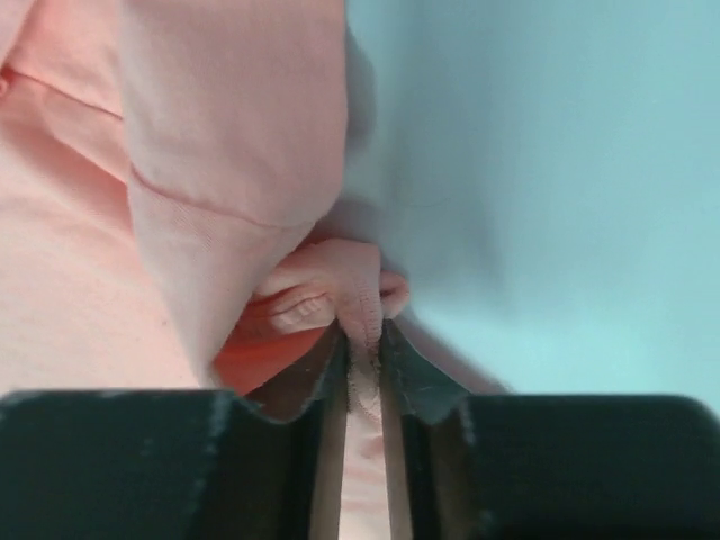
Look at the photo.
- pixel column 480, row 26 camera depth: 10.1 cm
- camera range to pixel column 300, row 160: 11.8 cm
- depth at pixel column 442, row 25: 10.2 cm
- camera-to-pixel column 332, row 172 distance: 12.3 cm
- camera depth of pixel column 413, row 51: 10.8 cm
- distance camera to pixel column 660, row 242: 11.9 cm
